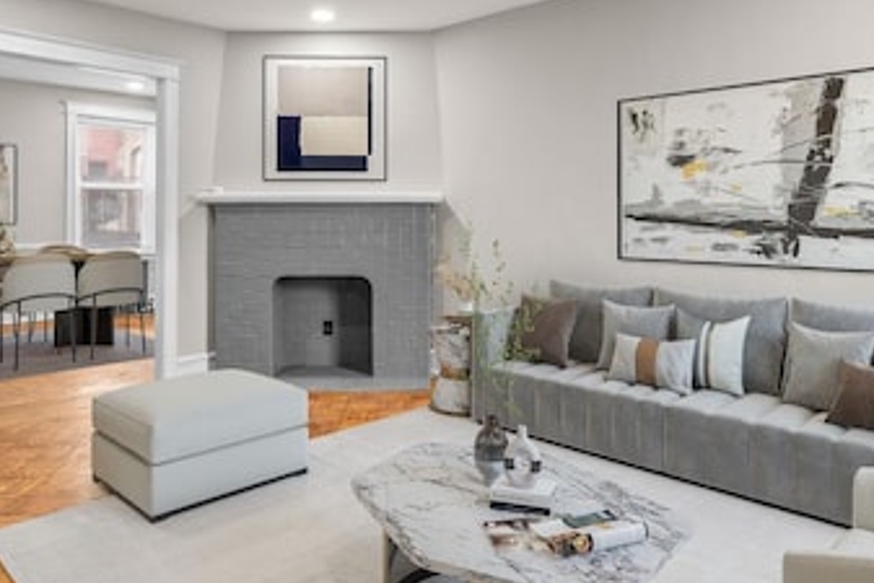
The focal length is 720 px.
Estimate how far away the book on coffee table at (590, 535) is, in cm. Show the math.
Opposite edges: (535, 536), (648, 535)
Real size: about 32.0 cm
Apparent size = sqrt((648 - 535)^2 + (536 - 535)^2) = 113 px
Distance from the camera = focal length * real size / apparent size = 720 * 32.0 / 113 = 203.9 cm
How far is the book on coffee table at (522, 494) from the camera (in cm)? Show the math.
Opposite edges: (487, 489), (556, 496)
Real size: about 21.5 cm
Apparent size = sqrt((556 - 487)^2 + (496 - 489)^2) = 69 px
Distance from the camera = focal length * real size / apparent size = 720 * 21.5 / 69 = 224.3 cm
